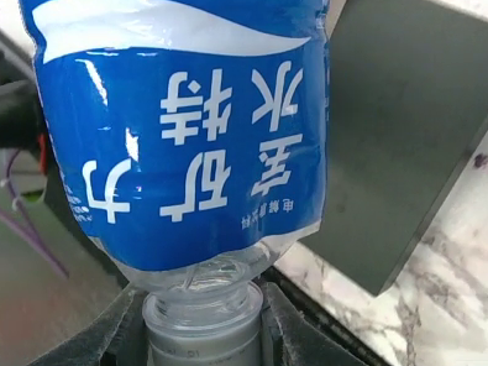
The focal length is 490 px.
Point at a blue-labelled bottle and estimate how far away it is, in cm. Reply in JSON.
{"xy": [180, 61], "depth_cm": 8.1}
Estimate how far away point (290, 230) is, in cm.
10.8
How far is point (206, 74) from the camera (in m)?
0.083
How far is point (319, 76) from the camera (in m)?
0.099
